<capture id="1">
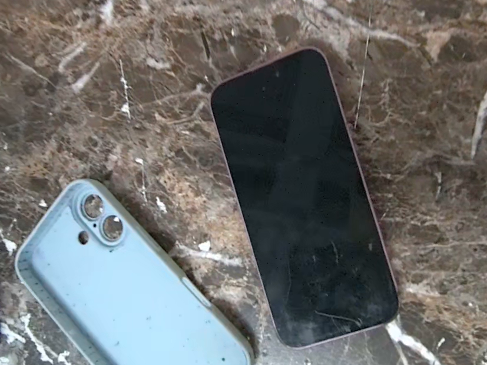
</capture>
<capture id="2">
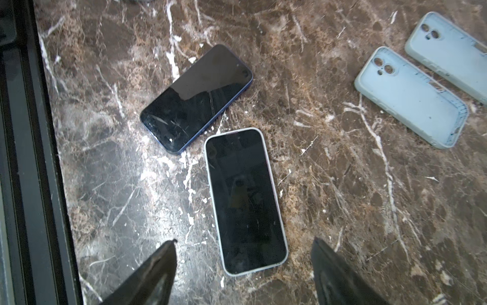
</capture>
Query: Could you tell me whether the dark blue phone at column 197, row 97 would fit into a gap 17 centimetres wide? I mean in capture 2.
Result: Yes
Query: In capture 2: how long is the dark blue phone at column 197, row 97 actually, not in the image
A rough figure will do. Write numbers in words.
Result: Fifteen centimetres
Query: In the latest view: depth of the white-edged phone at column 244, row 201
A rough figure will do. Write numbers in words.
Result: Twenty centimetres
